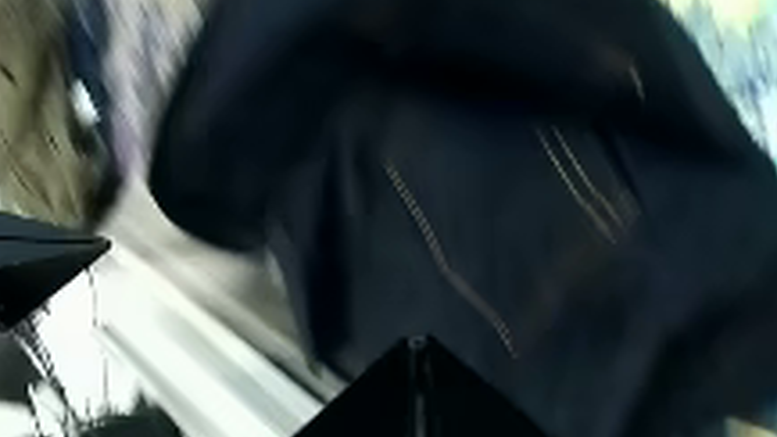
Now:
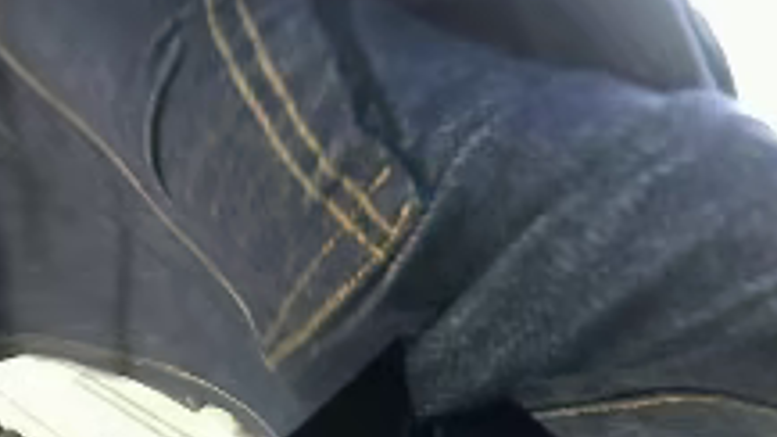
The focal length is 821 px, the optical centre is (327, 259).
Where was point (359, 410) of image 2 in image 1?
on the gripper
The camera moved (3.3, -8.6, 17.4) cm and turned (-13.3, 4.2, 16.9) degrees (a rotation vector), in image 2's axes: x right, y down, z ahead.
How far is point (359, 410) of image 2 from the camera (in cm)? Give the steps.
Match in image 1: it moves with the camera, so can't triangulate
Depth ≈ 12.8 cm
